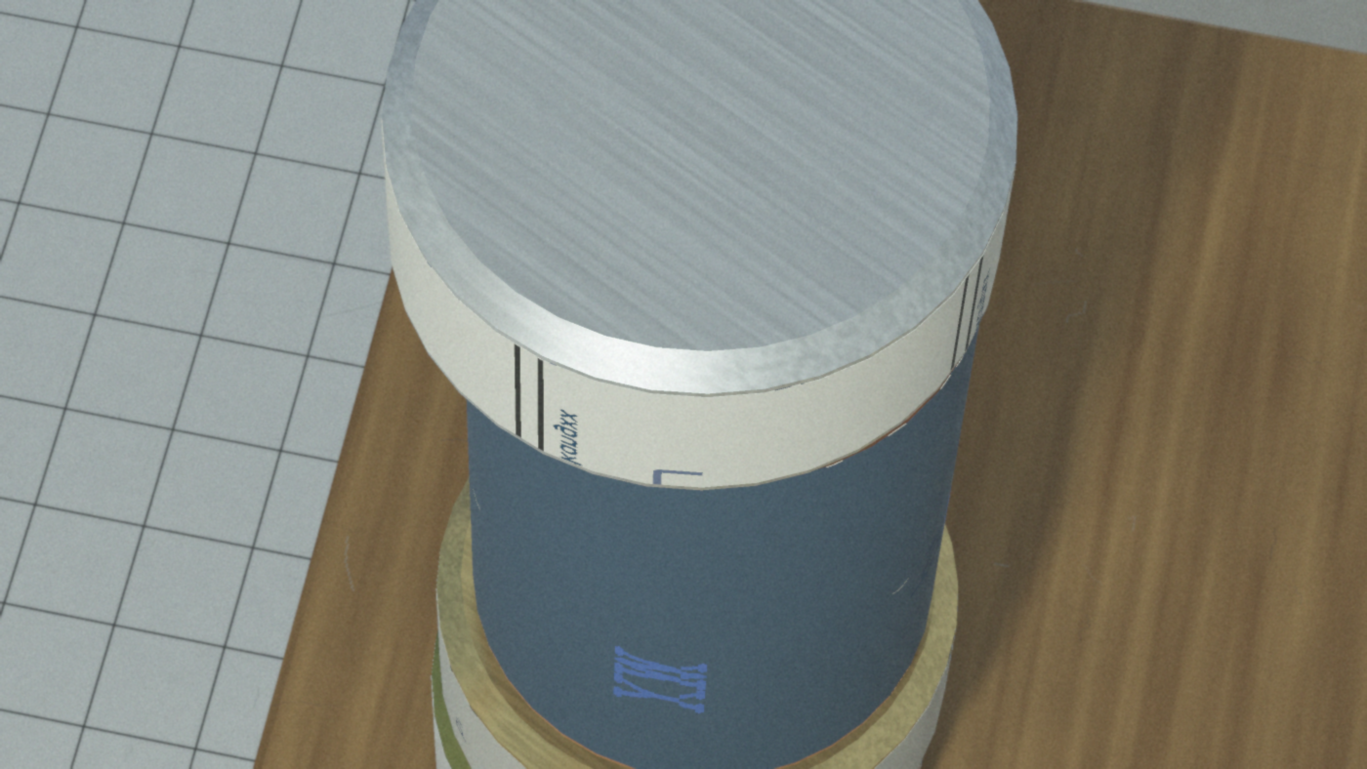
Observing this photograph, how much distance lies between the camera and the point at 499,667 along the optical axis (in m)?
0.700

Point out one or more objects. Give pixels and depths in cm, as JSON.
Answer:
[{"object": "can", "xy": [697, 220], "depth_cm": 57.2}]

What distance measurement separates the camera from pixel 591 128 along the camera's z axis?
0.578m

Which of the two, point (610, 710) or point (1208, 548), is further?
point (1208, 548)

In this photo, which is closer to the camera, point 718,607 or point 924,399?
point 924,399

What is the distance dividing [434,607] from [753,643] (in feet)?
0.488

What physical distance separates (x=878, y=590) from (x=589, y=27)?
0.109 m

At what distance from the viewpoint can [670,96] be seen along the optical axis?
1.907ft

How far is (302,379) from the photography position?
1.596 m

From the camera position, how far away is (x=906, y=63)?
1.918 feet

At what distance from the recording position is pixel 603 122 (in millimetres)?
579

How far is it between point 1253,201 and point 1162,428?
2.09 inches

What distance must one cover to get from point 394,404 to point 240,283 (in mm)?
820

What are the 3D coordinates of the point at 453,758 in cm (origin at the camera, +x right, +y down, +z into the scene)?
(-3.9, 6.3, 73.4)

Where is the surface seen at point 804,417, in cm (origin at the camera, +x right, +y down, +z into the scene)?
(1.6, 0.4, 57.5)

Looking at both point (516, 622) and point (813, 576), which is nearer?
point (813, 576)

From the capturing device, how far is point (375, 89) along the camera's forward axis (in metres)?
1.657

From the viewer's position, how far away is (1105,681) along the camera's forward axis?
2.556ft
